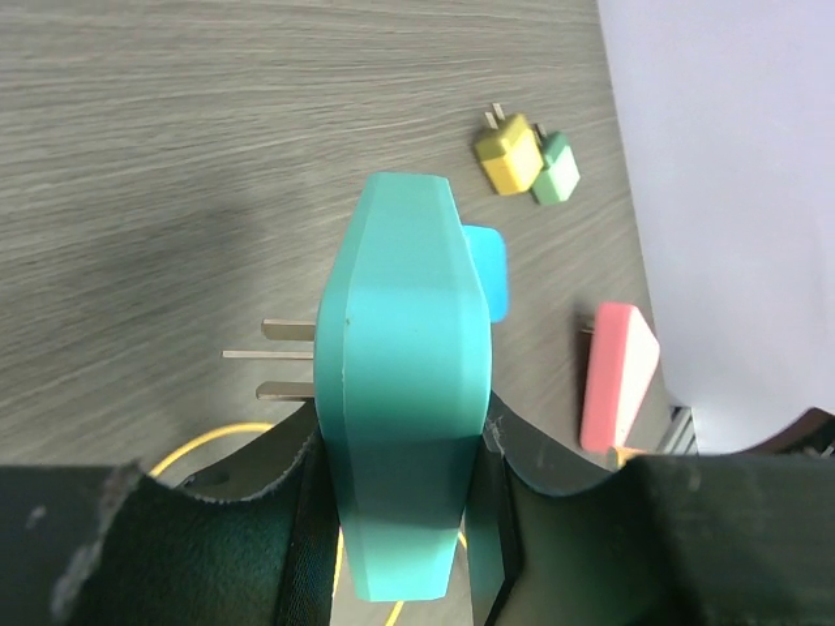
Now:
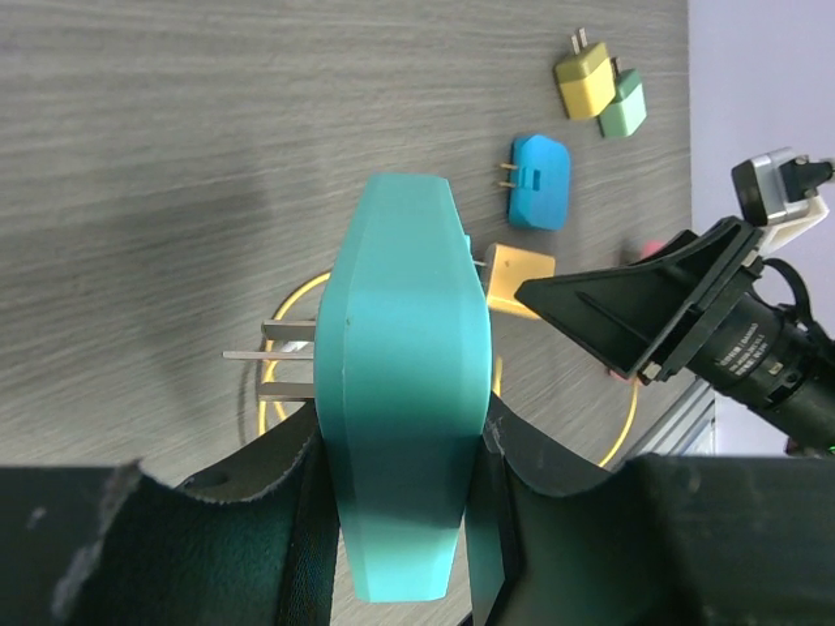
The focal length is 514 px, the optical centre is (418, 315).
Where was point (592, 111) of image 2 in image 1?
[522, 185]
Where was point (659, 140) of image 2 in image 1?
[597, 191]
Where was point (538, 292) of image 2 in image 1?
hidden
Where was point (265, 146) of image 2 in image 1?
[127, 321]
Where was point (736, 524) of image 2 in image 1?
on the gripper
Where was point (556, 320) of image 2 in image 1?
hidden
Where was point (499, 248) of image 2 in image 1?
hidden
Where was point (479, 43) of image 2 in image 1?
[384, 139]
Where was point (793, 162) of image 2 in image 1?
moved
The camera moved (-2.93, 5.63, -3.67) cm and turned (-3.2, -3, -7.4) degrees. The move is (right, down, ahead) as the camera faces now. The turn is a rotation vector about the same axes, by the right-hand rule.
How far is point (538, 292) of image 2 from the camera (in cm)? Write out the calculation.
Match in image 1: hidden, so can't triangulate
Depth ≈ 30.0 cm
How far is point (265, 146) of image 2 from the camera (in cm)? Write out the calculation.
Match in image 1: (127, 321)
Lens distortion: small
With the camera's turn undone = (127, 321) rotated by (3.2, 3, 7.4) degrees = (164, 258)
Shift in y = 258 - 146 = 112 px
Pixels from centre = 258 - 315 = -57 px
Depth = (focal length × move down - pixels from centre × move ahead) / shift = (514 × 5.63 - (-57) × (-3.67)) / 112 = (2893.82 - 209.19) / 112 = 2684.63 / 112 = 24.0 cm
